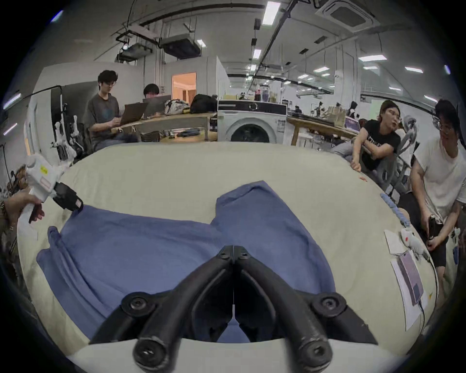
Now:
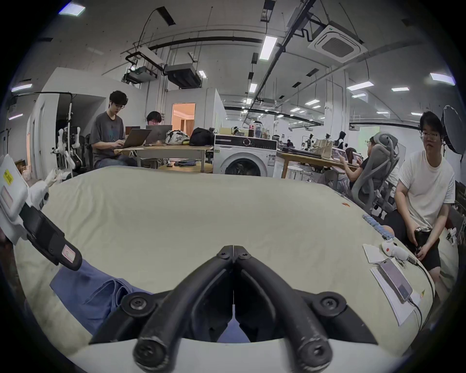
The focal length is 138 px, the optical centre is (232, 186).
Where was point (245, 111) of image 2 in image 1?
[250, 78]
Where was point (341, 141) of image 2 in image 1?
[352, 111]
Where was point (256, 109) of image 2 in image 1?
[262, 76]
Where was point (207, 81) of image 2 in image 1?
[207, 49]
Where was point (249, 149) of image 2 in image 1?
[256, 114]
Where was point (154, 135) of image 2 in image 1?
[152, 107]
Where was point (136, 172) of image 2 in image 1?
[135, 150]
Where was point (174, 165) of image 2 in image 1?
[177, 136]
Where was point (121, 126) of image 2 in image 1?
[116, 104]
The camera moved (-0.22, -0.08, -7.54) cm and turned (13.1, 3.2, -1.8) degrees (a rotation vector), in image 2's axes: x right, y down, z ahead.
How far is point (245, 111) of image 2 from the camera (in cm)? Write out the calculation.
Same point in image 1: (250, 78)
Lens distortion: too large to triangulate
Depth ≈ 736.8 cm
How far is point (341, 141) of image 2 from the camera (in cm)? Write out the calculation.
Same point in image 1: (352, 111)
Lens distortion: too large to triangulate
Depth ≈ 306.1 cm
